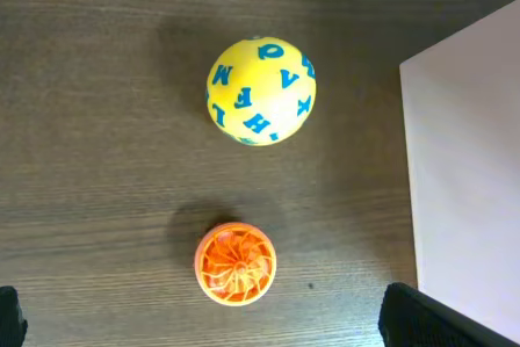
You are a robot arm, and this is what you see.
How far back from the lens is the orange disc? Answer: Around 23.3 cm.
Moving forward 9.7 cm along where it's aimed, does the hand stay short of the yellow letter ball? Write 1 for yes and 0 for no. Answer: 1
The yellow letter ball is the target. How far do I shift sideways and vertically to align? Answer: 3.2 cm right, 3.0 cm up.
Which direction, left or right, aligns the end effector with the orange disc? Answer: Right.
